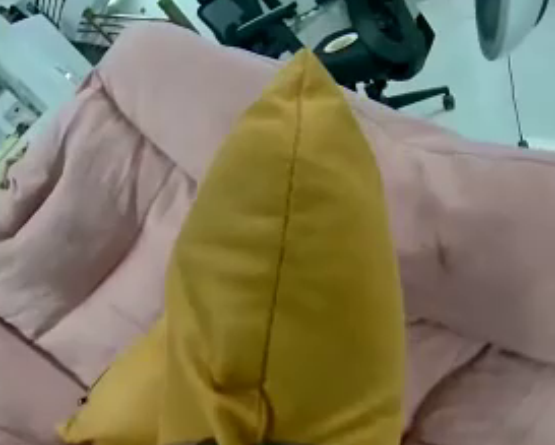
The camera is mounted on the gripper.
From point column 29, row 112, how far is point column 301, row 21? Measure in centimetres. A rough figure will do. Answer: About 320 cm apart.
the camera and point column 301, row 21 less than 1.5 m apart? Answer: No.
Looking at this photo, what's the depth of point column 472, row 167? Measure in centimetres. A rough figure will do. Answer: Its depth is about 24 cm.
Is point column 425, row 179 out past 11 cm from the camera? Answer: Yes.
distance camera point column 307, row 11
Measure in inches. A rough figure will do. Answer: It's 146 in away.
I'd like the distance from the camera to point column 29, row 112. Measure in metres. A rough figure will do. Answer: It's roughly 1.64 m from the lens.
